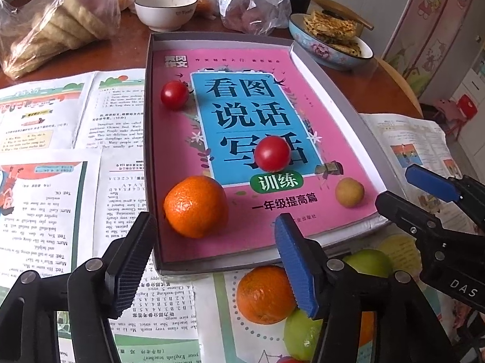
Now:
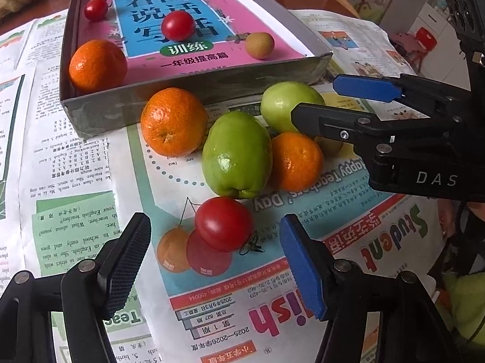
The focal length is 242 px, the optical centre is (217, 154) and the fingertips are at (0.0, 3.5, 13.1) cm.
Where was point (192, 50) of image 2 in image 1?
[283, 187]
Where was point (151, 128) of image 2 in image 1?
[249, 305]
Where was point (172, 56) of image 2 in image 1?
[263, 193]
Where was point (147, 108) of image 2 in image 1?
[247, 284]
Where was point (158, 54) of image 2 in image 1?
[248, 186]
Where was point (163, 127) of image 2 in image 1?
[259, 307]
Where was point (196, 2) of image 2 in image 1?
[283, 103]
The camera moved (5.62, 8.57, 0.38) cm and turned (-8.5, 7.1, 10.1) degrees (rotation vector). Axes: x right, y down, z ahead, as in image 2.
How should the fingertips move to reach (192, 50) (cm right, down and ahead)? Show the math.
Same point in image 1: (283, 187)
Lens distortion: too large to triangulate
Depth by eye ≈ 20.8 cm
Right of the camera ≈ -2.3 cm
Down from the camera ≈ -9.6 cm
From the fingertips = (right, down, depth) − fingertips = (-2.3, -9.6, 20.8) − (0.0, 3.5, 13.1) = (-2.3, -13.1, 7.7) cm
Would closing now pinch that exact spot? no
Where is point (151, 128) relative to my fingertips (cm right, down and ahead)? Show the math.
Same point in image 1: (249, 305)
Lens distortion: too large to triangulate
Depth by eye ≈ 13.3 cm
Right of the camera = (x − centre x) × depth ÷ focal length = (151 − 217) × 13.3 ÷ 242 = -3.6 cm
Down from the camera = (y − centre y) × depth ÷ focal length = (128 − 154) × 13.3 ÷ 242 = -1.4 cm
From the fingertips = (right, down, depth) − fingertips = (-3.6, -1.4, 13.3) − (0.0, 3.5, 13.1) = (-3.6, -4.9, 0.2) cm
Would closing now pinch that exact spot? no
